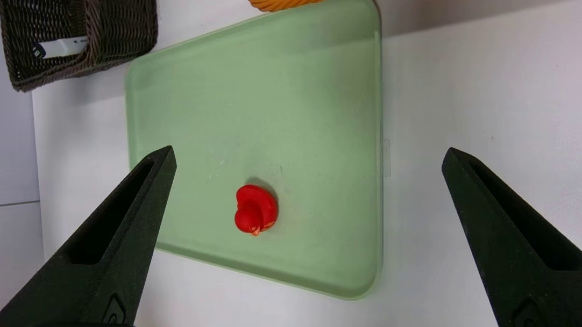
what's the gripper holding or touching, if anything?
nothing
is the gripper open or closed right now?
the gripper is open.
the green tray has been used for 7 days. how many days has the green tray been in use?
the green tray has been in use for 7 days.
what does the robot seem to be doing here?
picking up or placing a small red object
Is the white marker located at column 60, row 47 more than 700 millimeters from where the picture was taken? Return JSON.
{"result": false}
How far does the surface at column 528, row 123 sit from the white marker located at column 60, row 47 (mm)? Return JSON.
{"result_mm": 428}
